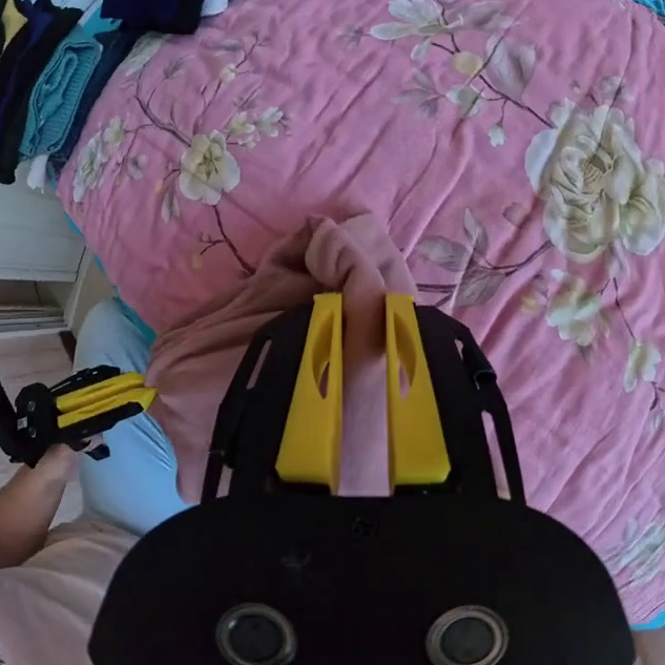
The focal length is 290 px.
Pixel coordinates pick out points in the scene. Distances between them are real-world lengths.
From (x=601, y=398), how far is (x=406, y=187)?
0.770ft

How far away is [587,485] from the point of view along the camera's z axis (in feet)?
0.591

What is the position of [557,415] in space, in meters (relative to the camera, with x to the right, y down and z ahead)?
(0.173, 0.071, 0.185)

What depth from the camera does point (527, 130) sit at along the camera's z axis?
17.3cm

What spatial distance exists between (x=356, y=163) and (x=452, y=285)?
125mm

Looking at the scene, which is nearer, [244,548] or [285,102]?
[244,548]

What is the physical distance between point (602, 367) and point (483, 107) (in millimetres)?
238

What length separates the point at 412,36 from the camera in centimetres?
18.2

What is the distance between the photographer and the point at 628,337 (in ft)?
0.525

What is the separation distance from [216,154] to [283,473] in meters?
0.285

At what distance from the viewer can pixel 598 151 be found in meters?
0.153

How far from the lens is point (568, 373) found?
180mm

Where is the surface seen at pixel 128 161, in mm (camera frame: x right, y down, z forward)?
(-259, -199, 279)

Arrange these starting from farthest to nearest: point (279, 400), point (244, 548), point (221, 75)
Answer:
1. point (221, 75)
2. point (279, 400)
3. point (244, 548)

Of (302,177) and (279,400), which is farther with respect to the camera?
(302,177)

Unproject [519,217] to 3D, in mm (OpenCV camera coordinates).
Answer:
(143, -85, 185)

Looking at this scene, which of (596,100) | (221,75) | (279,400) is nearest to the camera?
(279,400)

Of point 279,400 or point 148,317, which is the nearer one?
point 279,400

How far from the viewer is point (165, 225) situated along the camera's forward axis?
10.60 inches

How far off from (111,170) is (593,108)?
54.5 cm

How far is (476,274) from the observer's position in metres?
0.199

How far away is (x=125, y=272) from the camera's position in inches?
11.91

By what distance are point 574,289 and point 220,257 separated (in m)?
0.298
